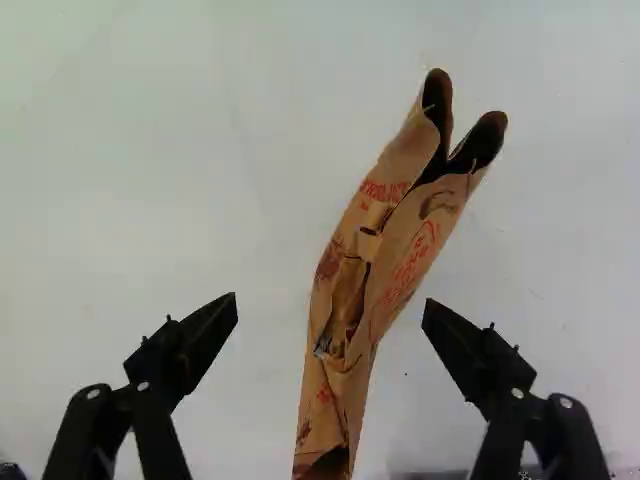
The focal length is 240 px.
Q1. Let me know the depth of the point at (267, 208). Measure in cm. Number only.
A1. 51.6

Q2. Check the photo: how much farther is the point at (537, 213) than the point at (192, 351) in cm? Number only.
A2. 31.2

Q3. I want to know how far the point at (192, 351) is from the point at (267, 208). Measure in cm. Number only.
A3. 42.1

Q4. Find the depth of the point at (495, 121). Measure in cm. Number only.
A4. 15.2

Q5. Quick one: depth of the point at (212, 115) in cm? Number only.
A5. 49.8

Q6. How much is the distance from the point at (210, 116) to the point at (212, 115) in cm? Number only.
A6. 0.5

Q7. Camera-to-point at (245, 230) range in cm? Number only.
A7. 53.4

